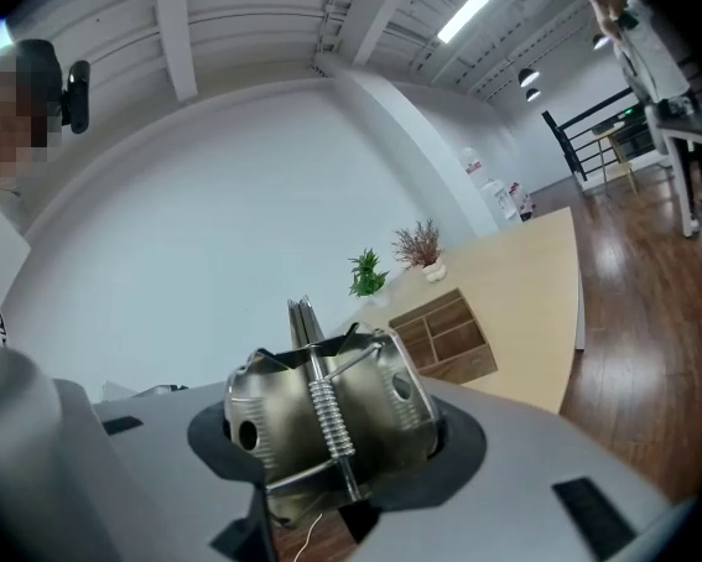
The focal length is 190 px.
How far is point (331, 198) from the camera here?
1.176 m

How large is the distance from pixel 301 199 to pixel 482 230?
1473 mm

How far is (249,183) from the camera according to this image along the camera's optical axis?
0.978 metres

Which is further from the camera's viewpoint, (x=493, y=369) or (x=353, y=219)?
(x=353, y=219)

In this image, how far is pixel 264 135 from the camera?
1.046m

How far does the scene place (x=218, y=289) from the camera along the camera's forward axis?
856 millimetres

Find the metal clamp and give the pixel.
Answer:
(280,423)

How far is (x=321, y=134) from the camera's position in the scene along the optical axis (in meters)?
1.227

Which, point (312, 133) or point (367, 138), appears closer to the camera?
point (312, 133)

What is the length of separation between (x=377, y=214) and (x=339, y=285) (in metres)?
0.591

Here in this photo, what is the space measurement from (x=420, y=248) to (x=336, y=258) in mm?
535

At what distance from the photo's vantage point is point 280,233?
1.021 meters

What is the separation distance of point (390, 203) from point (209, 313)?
4.607 ft

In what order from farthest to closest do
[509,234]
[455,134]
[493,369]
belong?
[455,134]
[509,234]
[493,369]

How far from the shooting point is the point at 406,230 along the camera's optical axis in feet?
4.551

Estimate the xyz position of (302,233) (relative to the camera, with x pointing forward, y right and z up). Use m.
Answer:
(1.073, -0.287, 0.285)

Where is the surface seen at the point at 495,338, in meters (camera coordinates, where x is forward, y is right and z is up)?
(0.343, 0.313, -0.124)

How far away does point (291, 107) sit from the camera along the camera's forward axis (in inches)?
45.68
